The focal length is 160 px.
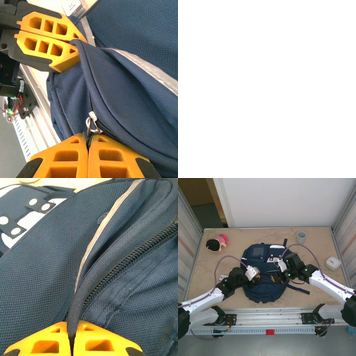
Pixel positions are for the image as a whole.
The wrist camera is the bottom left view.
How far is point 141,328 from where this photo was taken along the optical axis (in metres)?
0.10

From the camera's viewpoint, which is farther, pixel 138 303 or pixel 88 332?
pixel 138 303

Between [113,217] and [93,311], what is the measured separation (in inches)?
2.33

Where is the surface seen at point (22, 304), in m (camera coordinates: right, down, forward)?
(-0.046, 0.026, 0.107)

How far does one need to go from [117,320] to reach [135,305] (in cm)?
1.5

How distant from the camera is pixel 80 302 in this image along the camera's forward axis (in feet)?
0.26

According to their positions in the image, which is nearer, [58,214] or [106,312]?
[106,312]

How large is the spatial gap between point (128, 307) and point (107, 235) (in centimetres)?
4.7

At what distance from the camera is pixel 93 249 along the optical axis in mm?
98

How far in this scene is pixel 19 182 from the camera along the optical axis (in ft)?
1.55

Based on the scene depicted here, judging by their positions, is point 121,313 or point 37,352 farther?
point 121,313

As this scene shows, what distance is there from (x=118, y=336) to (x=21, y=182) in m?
0.53

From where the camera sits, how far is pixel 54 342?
6.9 centimetres

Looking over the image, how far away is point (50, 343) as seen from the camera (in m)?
0.07

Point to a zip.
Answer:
(133, 258)

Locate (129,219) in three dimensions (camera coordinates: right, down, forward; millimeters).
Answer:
(26, -31, 110)

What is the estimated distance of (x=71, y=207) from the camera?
14.0 cm

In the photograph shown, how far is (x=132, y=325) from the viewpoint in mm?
101
